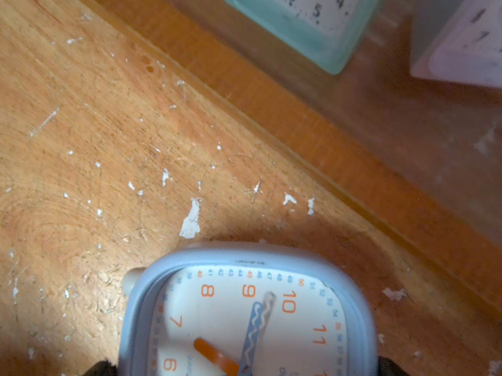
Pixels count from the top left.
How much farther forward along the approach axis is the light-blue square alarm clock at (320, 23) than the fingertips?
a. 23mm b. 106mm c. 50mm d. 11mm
c.

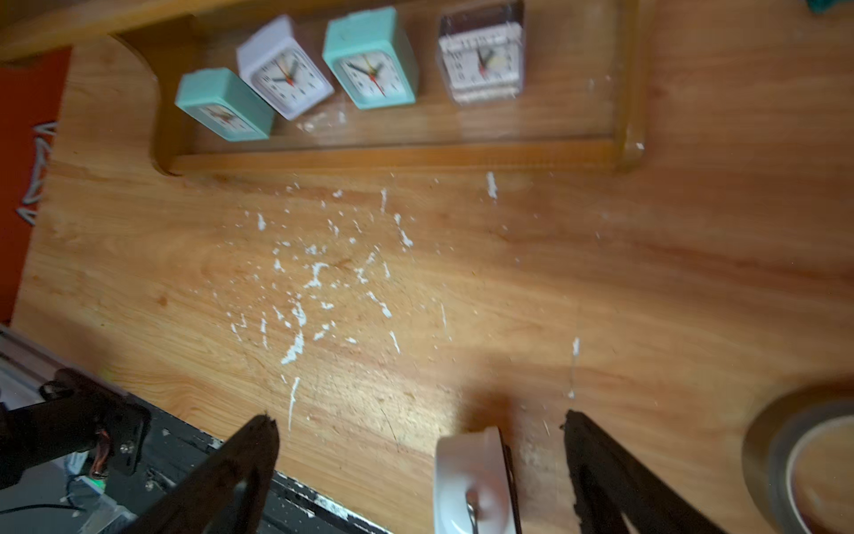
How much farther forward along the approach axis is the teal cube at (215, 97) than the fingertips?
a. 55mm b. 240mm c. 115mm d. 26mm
b.

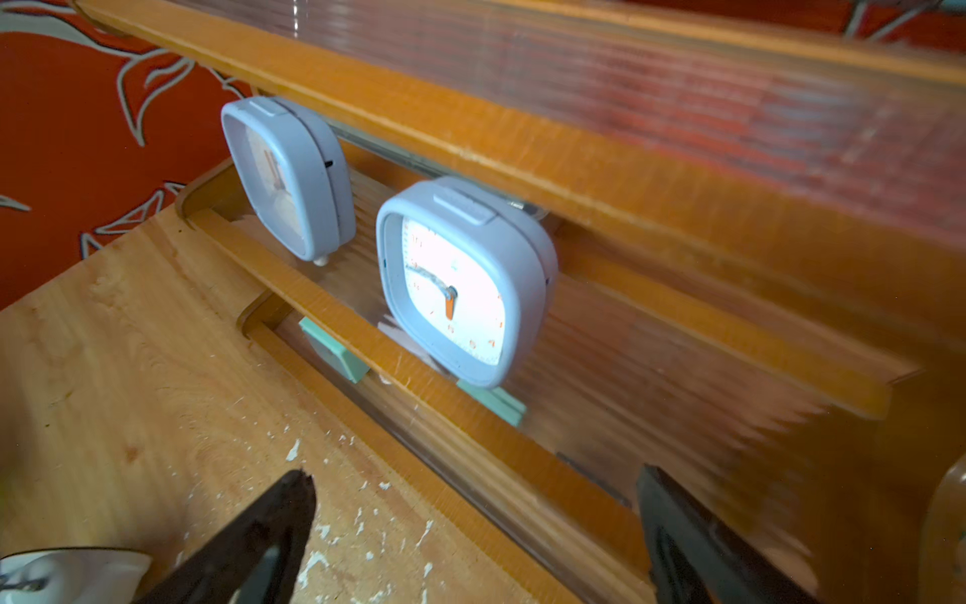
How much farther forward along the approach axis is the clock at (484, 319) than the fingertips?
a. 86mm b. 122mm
a.

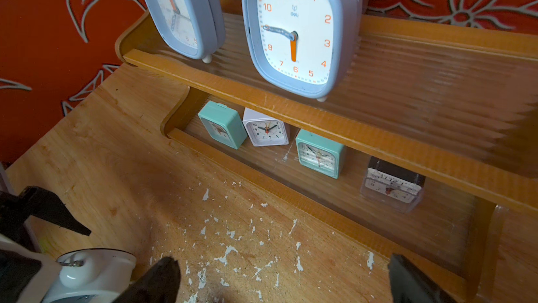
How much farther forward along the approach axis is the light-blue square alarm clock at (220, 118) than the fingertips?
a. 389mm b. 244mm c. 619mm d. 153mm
b.

